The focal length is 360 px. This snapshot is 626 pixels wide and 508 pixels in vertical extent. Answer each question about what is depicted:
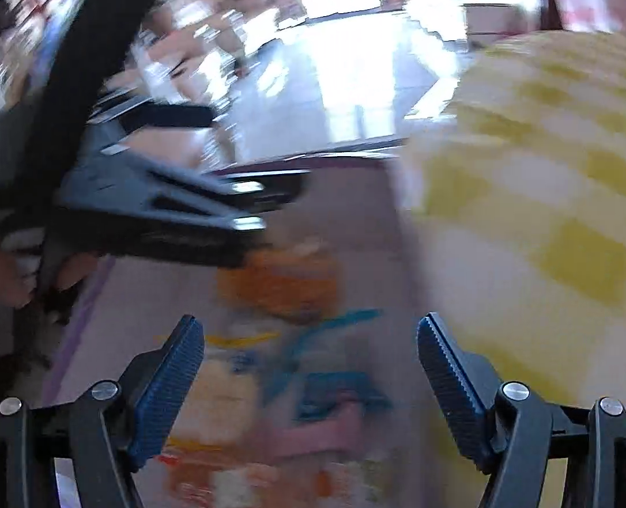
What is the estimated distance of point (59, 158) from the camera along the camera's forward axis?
10.2 cm

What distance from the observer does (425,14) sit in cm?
317.3

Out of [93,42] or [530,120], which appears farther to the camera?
[530,120]

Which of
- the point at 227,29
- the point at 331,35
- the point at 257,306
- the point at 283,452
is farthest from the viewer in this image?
the point at 331,35

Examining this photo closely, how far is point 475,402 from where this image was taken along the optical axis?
0.07 meters

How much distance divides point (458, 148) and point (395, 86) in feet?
7.80

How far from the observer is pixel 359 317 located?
12.15 inches

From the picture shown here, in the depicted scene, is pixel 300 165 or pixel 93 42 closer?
pixel 93 42

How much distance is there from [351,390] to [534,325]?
0.485 feet

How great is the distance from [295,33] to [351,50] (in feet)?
4.89

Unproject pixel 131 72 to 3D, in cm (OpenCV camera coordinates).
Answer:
(-89.9, -87.6, 141.2)

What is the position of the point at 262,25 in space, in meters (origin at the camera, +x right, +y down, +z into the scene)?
(-0.590, -2.646, 3.484)

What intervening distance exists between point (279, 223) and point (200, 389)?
0.19 meters

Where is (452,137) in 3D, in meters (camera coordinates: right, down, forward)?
(0.121, -0.099, 0.279)

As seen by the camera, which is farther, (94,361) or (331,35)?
(331,35)

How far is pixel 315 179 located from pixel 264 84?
292.4cm

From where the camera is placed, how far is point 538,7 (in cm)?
174.1

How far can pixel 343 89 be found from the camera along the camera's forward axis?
2434 millimetres

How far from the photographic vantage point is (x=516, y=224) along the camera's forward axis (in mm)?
200

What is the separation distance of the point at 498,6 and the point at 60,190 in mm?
3295

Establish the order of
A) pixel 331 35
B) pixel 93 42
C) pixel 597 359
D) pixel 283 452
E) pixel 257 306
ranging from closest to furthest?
pixel 93 42 → pixel 597 359 → pixel 283 452 → pixel 257 306 → pixel 331 35

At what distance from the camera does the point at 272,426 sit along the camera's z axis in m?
0.25

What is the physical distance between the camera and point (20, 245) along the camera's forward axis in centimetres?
10.9
